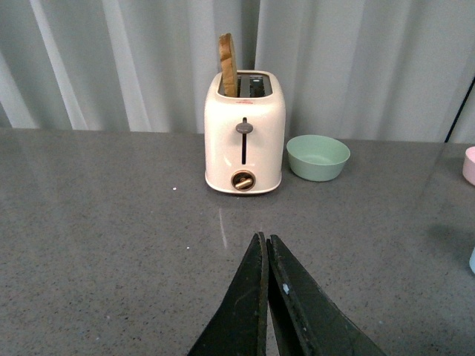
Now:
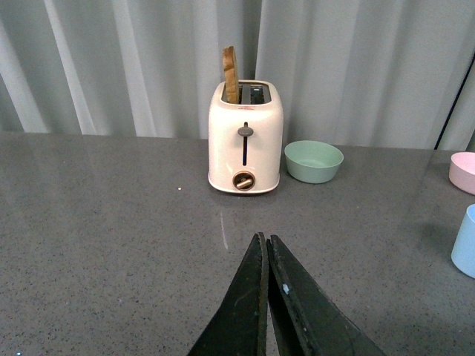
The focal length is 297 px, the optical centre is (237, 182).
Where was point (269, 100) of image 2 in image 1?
[270, 92]
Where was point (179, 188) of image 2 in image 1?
[175, 188]
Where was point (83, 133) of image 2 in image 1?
[74, 128]
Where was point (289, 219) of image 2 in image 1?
[292, 222]
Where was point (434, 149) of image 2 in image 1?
[445, 142]
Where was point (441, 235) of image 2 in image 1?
[457, 238]
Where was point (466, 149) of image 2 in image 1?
out of view
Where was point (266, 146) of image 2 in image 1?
[267, 143]
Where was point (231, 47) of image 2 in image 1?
[228, 35]
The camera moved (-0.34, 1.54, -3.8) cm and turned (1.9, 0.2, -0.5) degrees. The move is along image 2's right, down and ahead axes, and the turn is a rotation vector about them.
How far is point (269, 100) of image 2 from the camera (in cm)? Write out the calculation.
Match in image 1: (270, 92)
Lens distortion: small
Corrected for the turn = (270, 92) rotated by (-1.9, -0.2, 0.5) degrees = (269, 103)
Disparity in y = 103 - 100 = 3 px, too small to triangulate
Depth ≈ 52.4 cm
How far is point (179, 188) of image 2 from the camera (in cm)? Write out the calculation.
Match in image 1: (175, 188)
Lens distortion: small
Corrected for the turn = (175, 188) rotated by (-1.9, -0.2, 0.5) degrees = (174, 197)
Disparity in y = 197 - 188 = 9 px, too small to triangulate
Depth ≈ 57.6 cm
